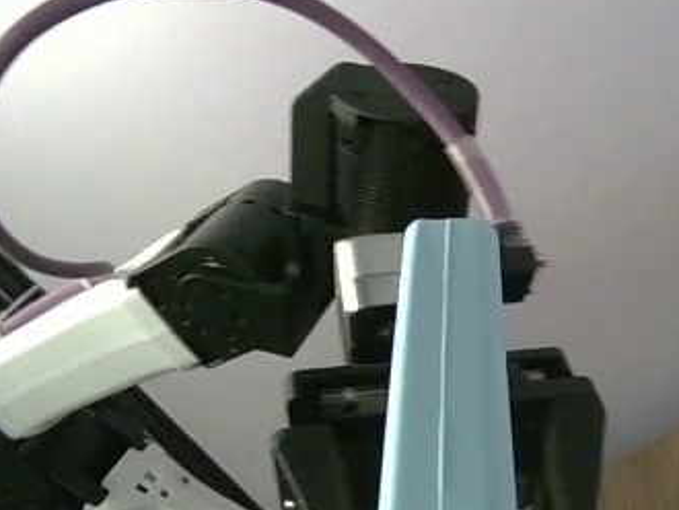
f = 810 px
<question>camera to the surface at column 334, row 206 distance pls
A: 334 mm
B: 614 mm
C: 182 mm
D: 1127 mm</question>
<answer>A: 334 mm</answer>
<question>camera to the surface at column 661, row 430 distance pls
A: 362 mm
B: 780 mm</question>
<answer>B: 780 mm</answer>
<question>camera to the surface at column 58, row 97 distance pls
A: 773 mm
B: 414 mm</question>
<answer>A: 773 mm</answer>
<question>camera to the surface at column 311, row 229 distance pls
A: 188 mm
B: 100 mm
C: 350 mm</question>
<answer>C: 350 mm</answer>
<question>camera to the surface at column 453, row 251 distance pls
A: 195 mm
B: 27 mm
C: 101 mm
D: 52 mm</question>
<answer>C: 101 mm</answer>
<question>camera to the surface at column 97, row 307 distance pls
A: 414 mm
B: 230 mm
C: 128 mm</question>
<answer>A: 414 mm</answer>
